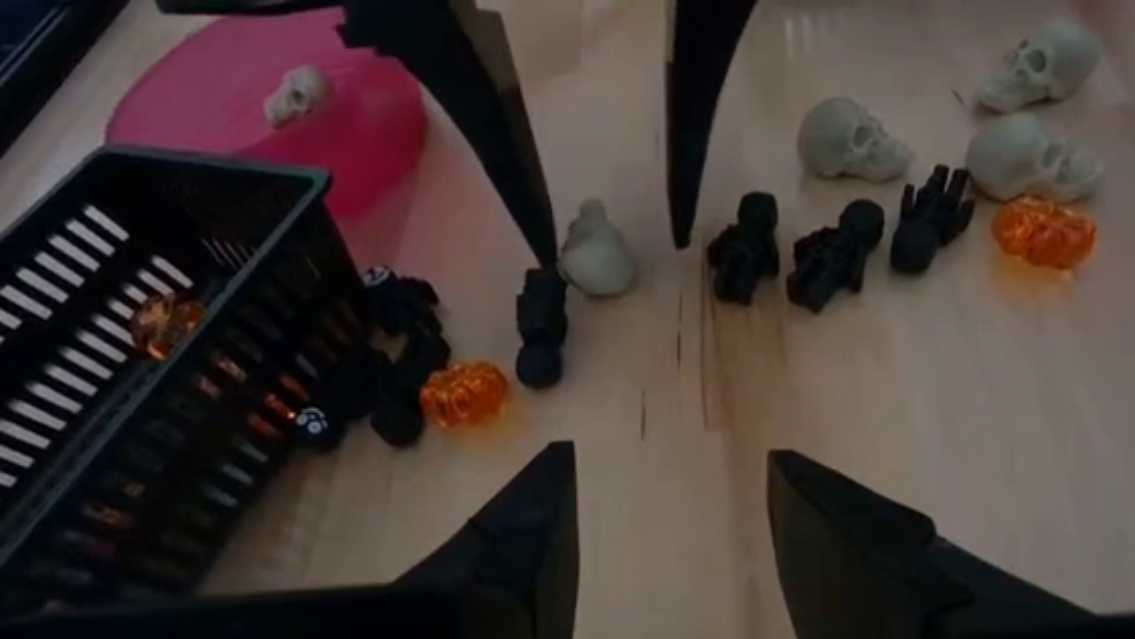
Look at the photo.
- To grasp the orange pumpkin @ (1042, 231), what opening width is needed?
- For the orange pumpkin @ (1042, 231), the width is 15 millimeters.
